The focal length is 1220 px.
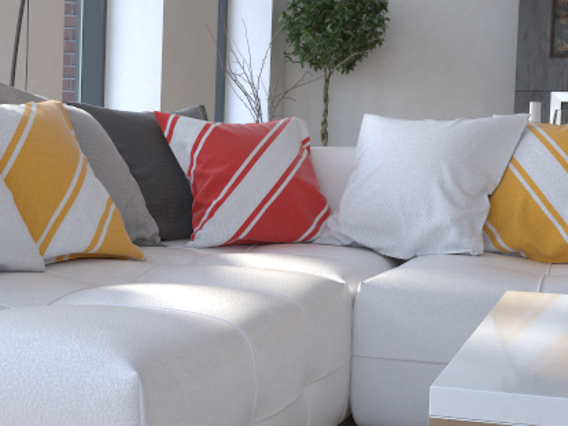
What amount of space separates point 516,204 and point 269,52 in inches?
227

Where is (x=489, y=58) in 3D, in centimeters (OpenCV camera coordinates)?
(149, -113, 906)

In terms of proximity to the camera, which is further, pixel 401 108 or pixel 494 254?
pixel 401 108

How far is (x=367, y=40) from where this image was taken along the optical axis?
9.10 m

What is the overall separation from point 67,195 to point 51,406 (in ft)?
3.88

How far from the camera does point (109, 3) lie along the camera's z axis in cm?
685

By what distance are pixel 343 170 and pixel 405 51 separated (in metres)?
5.57

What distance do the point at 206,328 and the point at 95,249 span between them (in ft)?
2.79

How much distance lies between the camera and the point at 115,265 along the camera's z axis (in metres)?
2.73

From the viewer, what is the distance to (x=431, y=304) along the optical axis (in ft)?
9.25

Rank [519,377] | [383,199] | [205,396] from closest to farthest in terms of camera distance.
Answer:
[519,377]
[205,396]
[383,199]

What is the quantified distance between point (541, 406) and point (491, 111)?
7.90 meters

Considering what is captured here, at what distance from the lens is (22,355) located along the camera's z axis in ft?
5.37

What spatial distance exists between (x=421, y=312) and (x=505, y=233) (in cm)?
66

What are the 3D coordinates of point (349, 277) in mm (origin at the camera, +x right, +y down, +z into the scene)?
(156, 156, 2963)

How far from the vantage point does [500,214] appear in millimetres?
3420

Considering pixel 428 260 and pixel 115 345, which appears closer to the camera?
pixel 115 345

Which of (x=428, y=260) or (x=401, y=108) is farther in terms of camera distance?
(x=401, y=108)

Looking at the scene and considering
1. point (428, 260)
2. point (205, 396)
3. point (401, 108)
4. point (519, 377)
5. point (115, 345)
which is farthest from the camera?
point (401, 108)

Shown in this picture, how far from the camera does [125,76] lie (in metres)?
6.84

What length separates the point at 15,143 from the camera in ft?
8.82

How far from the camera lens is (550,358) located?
158cm

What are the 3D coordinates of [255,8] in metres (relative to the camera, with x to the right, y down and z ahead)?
(-0.21, -1.51, 9.01)
